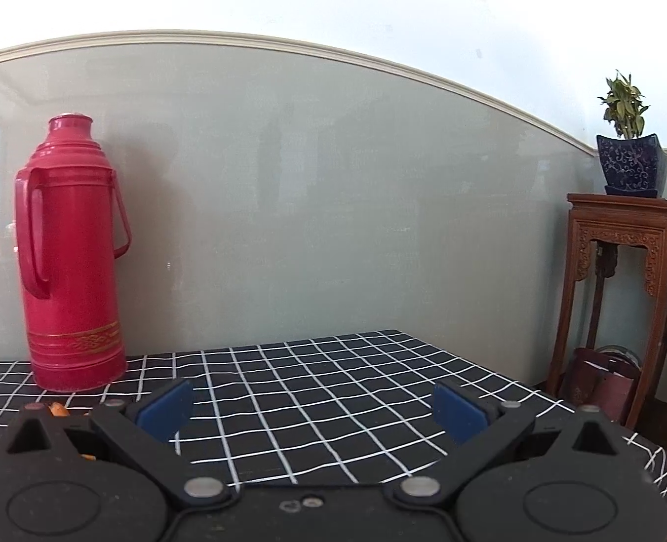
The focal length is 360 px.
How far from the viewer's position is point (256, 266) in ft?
1.953

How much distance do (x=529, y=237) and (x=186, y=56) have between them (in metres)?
0.900

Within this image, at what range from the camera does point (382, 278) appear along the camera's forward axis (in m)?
0.700

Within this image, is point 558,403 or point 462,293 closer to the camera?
point 558,403

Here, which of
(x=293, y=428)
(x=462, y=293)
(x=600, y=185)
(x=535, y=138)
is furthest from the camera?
(x=600, y=185)

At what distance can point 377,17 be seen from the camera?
0.658 meters

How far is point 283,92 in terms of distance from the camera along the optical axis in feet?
1.919

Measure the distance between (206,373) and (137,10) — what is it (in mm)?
635

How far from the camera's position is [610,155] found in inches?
27.67

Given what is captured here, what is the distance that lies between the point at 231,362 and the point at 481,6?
109.9cm

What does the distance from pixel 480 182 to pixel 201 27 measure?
0.672 metres

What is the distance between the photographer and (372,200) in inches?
26.61

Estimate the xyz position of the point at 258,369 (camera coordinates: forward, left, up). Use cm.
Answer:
(48.9, 10.4, -13.7)

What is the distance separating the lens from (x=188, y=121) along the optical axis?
525 mm

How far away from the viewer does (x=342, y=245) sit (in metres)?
0.657

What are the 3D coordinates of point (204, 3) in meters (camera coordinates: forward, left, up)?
(0.513, 0.226, 0.499)

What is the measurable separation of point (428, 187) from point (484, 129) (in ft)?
0.816

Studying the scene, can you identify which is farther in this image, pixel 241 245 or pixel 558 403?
pixel 241 245

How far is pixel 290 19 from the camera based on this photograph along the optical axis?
0.584m

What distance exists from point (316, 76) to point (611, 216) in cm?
73.1

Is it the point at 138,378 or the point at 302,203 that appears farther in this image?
the point at 302,203

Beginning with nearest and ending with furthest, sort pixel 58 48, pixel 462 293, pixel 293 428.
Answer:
pixel 293 428, pixel 58 48, pixel 462 293

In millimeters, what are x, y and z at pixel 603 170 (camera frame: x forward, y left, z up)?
(736, -699, 271)
